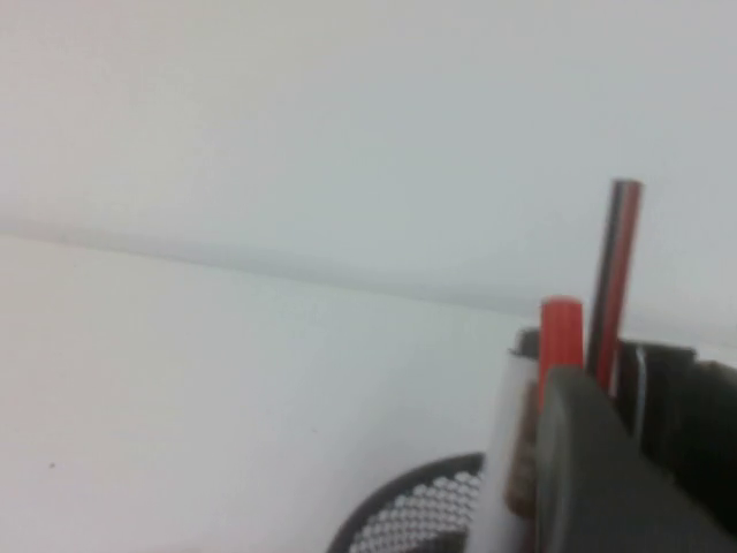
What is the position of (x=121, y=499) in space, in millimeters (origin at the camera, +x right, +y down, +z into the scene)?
(-119, 108, 351)

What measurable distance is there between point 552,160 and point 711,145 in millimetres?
93

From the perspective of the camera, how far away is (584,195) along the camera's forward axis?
46.6 centimetres

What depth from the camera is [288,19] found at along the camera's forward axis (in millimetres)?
471

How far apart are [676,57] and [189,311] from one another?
0.370m

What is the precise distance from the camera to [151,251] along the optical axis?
61.2 cm

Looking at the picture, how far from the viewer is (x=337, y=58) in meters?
0.473

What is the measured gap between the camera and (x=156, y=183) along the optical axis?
0.574 meters

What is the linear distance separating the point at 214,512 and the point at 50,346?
22.4 centimetres

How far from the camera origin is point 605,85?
0.430m

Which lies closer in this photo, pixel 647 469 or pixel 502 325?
pixel 647 469

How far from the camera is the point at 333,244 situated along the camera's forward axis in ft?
1.798

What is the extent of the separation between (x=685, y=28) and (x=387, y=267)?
0.834 feet

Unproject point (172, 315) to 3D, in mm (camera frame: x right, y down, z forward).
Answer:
(-141, 23, 526)

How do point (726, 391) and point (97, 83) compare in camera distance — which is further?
point (97, 83)

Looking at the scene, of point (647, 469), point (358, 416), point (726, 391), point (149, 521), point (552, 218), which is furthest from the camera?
point (552, 218)

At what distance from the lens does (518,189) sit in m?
0.478

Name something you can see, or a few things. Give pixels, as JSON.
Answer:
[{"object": "pen", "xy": [616, 271]}]
